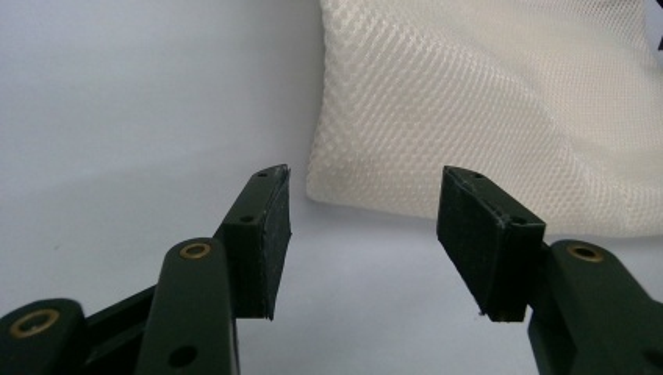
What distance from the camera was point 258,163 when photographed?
0.168 m

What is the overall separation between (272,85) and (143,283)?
4.59 inches

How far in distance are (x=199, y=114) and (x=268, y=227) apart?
0.110 meters

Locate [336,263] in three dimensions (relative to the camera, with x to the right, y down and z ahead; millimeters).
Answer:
(3, 36, 163)

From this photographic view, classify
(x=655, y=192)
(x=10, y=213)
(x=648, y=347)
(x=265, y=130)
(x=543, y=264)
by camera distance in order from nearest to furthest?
1. (x=648, y=347)
2. (x=543, y=264)
3. (x=10, y=213)
4. (x=265, y=130)
5. (x=655, y=192)

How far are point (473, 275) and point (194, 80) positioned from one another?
0.157 metres

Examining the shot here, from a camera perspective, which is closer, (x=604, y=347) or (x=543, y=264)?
(x=604, y=347)

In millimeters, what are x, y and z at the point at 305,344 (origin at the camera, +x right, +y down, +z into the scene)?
(-11, 68, 146)

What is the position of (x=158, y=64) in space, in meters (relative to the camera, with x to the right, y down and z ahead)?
(-0.087, -0.062, 0.169)

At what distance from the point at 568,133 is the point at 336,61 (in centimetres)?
19.5

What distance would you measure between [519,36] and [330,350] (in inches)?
10.99

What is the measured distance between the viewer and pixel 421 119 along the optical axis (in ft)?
0.568

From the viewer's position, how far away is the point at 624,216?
229 mm

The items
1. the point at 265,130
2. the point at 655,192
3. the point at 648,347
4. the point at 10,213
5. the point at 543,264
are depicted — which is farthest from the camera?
the point at 655,192

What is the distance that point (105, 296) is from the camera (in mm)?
129

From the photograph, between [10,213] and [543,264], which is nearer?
[543,264]

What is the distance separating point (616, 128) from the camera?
276mm

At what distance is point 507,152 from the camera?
0.198 metres

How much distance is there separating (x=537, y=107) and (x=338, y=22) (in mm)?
134

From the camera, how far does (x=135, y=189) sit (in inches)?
5.74

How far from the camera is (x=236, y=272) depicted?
7.8 cm

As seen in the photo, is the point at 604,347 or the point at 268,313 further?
the point at 268,313

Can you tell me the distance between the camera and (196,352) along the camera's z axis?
5.0 cm
